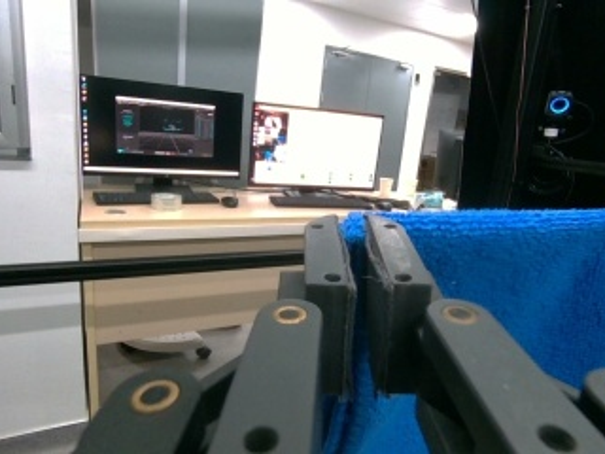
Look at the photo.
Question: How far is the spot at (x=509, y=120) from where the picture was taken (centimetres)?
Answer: The depth is 140.4 centimetres.

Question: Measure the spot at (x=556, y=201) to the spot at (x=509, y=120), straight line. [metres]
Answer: My estimate is 0.342 metres.

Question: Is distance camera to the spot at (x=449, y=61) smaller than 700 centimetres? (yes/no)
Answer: Yes

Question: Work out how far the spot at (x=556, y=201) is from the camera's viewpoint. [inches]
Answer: 56.9 inches or so.

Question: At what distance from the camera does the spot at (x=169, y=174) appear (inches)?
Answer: Close to 65.2 inches.

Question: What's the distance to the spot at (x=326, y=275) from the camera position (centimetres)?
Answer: The camera is 8.2 centimetres from the spot at (x=326, y=275).

